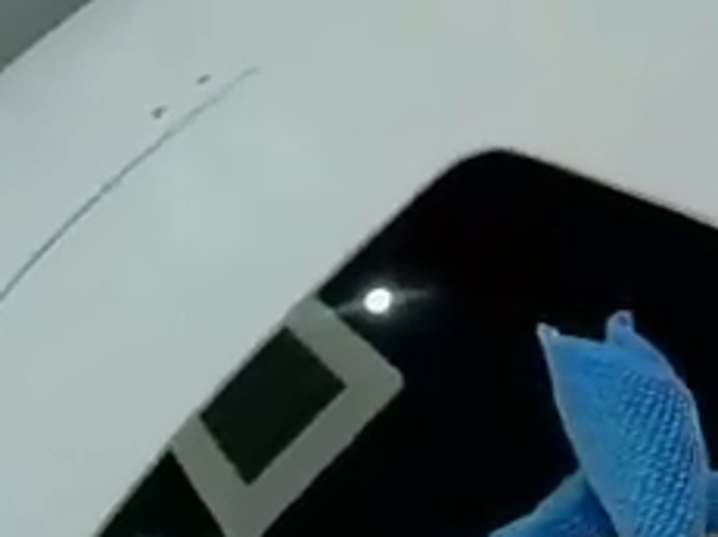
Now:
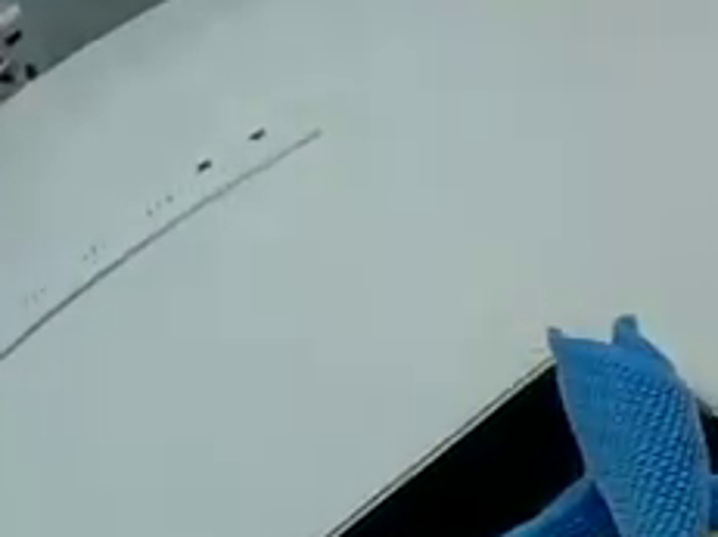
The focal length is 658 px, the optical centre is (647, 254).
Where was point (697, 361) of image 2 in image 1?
[566, 154]
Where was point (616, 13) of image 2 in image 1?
out of view
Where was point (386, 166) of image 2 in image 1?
[316, 79]
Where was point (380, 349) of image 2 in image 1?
[329, 192]
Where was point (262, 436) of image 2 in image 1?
[243, 270]
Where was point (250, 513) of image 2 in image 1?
[239, 322]
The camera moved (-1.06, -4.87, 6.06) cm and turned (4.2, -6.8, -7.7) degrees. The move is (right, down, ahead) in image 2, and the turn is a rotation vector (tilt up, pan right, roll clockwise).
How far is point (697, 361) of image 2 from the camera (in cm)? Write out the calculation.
Match in image 1: (566, 154)
Lens distortion: small
With the camera's turn undone = (566, 154) rotated by (-4.2, 6.8, 7.7) degrees = (655, 199)
Disparity in y = 199 − 361 = -162 px
Pixels from centre = 199 − 254 = -55 px
Depth = (focal length × move down − pixels from centre × move ahead) ÷ disparity = (658 × (-4.87) − (-55) × 6.06) ÷ (-162) = (-3204.46 − (-333.3)) ÷ (-162) = -2871.16 ÷ (-162) = 17.7 cm
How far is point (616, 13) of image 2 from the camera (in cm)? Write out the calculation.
Match in image 1: out of view, so can't triangulate
Depth by eye ≈ 36.0 cm
